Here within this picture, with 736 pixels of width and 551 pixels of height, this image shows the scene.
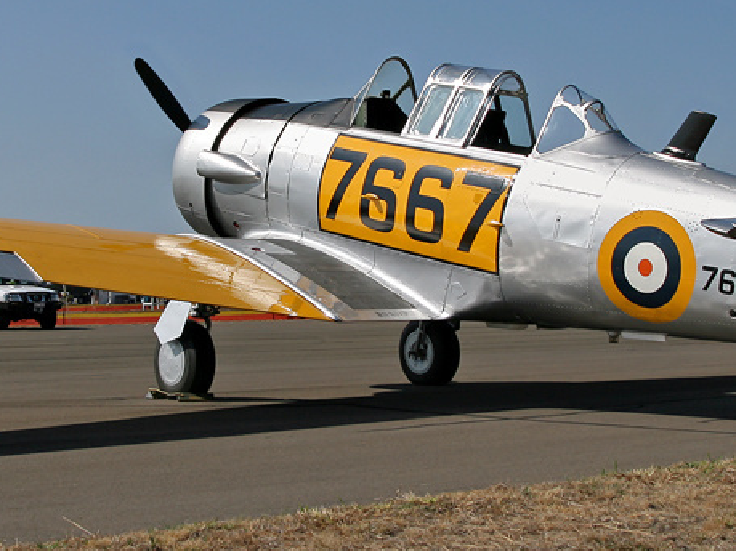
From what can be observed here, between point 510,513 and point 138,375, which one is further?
point 138,375

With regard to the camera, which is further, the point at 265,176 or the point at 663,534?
the point at 265,176

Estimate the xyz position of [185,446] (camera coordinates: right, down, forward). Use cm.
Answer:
(-132, 122, 847)

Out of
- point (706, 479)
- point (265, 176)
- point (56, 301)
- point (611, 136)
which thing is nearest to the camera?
point (706, 479)

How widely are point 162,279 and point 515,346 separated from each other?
12.7 m

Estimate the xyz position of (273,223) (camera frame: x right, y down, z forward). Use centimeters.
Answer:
(-105, -58, 1292)

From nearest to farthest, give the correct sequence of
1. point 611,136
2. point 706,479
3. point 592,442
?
1. point 706,479
2. point 592,442
3. point 611,136

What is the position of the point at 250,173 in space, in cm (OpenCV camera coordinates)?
(-131, -114, 1304)

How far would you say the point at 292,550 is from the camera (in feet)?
16.1

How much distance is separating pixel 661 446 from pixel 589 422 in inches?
62.7

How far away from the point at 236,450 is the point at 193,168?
6148 millimetres

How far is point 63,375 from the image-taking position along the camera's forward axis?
588 inches

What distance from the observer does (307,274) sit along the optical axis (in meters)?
11.3

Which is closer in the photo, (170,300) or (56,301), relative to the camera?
(170,300)

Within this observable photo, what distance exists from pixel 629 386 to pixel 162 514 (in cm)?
864

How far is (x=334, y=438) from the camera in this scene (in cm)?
899

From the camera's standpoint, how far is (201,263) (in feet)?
36.7

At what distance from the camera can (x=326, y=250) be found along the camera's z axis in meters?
12.2

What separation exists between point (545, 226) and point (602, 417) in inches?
70.1

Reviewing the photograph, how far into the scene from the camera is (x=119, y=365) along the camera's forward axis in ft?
55.1

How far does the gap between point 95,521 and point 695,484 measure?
3213 millimetres

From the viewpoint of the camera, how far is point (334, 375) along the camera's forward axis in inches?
594

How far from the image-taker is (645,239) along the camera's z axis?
9.38 metres
